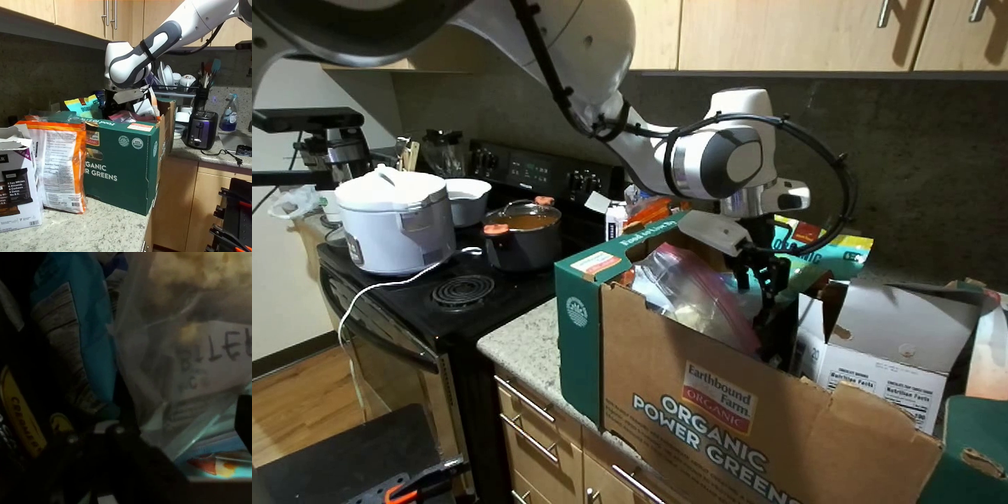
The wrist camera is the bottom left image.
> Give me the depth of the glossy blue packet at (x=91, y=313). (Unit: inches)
Close to 7.5 in.
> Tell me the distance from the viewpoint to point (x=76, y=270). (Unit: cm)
Around 19.8 cm.
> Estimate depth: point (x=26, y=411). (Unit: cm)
Looks like 18.7 cm.
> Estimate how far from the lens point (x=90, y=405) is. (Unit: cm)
20.6 cm or so.
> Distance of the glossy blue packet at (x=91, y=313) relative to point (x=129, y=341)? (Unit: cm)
~3.1 cm
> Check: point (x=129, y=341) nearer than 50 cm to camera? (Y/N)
Y
